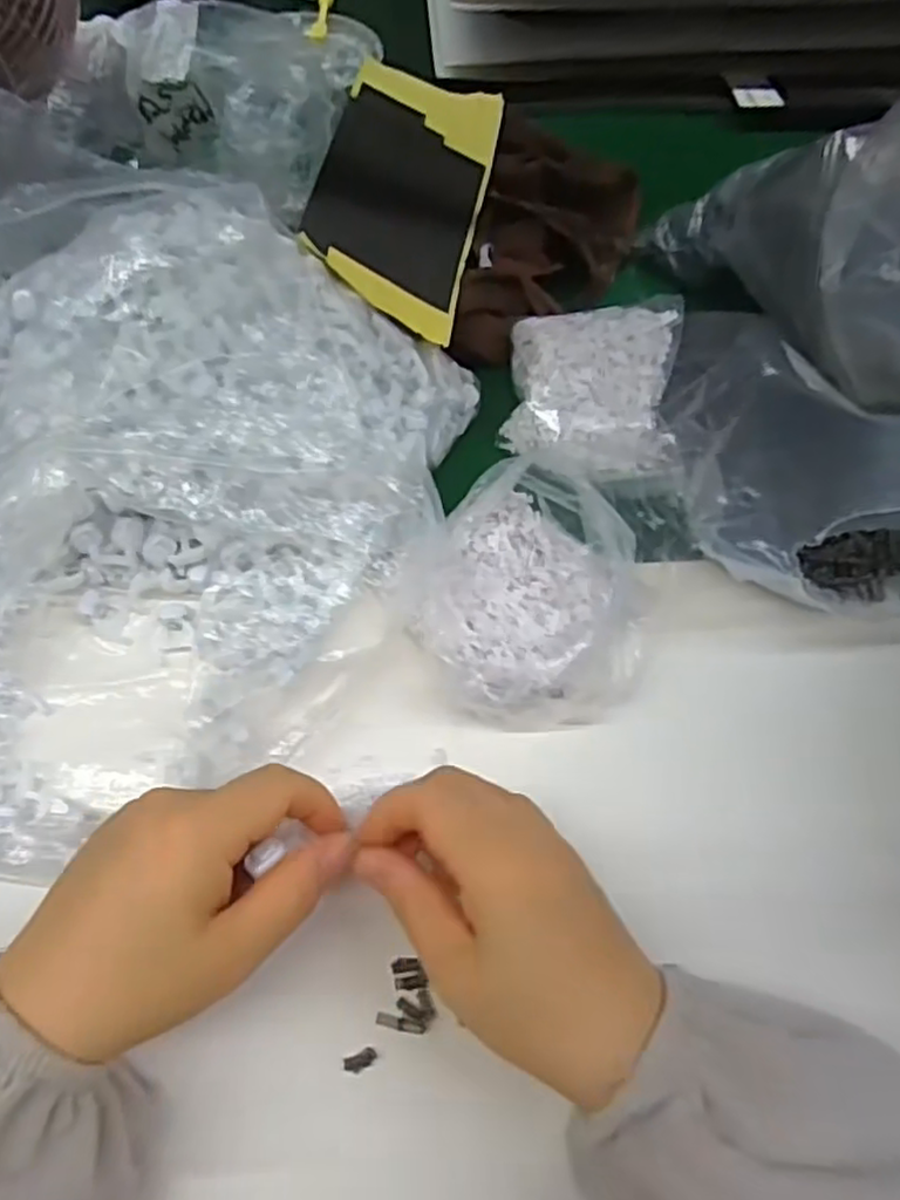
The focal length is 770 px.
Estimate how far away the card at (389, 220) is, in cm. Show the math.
Edges: (494, 94), (425, 341)
Actual size ≈ 15.3 cm
Size in the image = √((494 − 425)² + (341 − 94)²) = 256 px
Distance from the camera = focal length × actual size / size in the image = 770 × 15.3 / 256 = 46.0 cm
